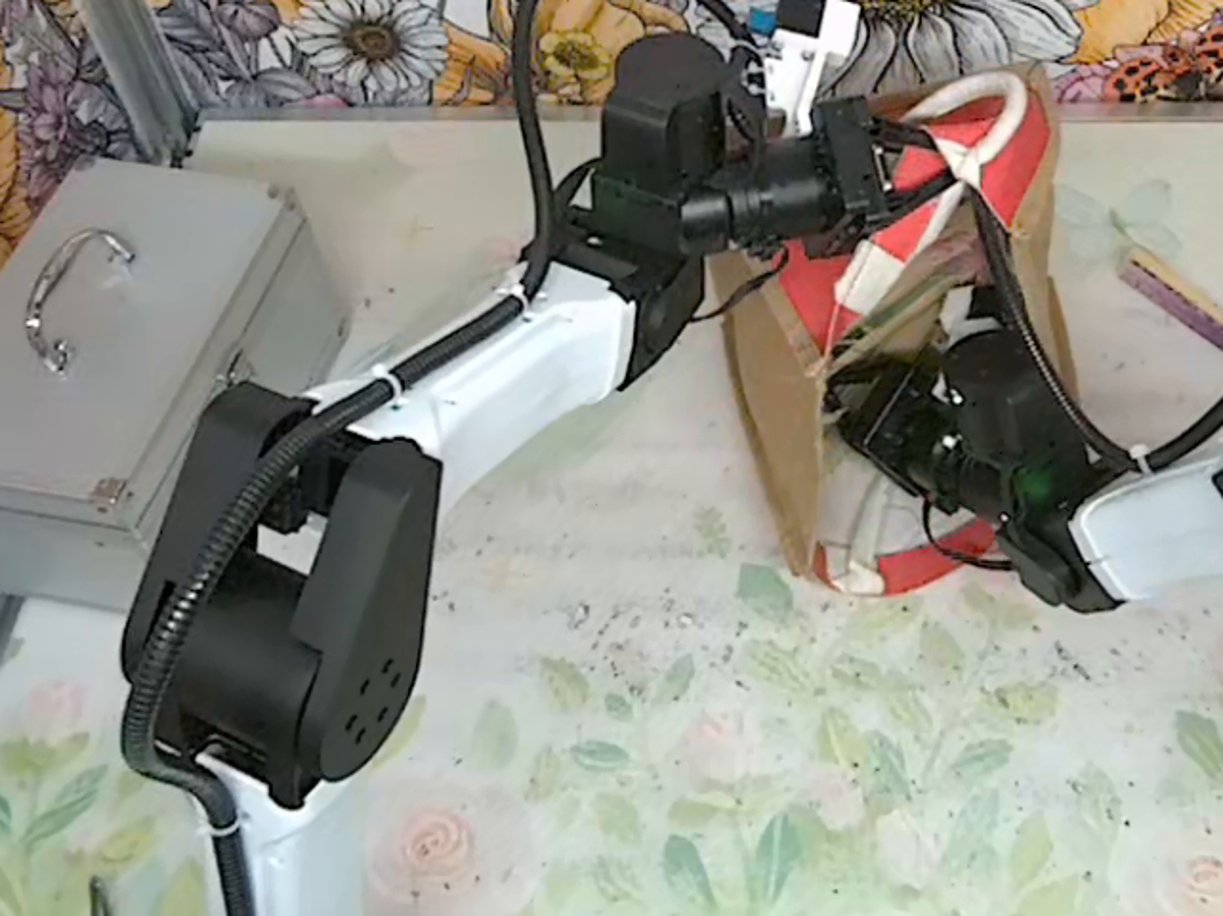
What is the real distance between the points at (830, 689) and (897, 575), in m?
0.085
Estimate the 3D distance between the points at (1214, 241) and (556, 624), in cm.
58.6
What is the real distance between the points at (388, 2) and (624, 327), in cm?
61.4
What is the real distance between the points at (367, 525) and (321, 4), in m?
0.778
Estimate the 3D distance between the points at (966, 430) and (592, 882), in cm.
33.9
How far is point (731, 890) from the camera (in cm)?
83.6
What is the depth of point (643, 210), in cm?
73.6
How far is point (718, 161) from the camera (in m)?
0.748
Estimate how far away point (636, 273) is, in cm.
71.3
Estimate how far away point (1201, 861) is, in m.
0.847
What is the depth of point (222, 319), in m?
0.907
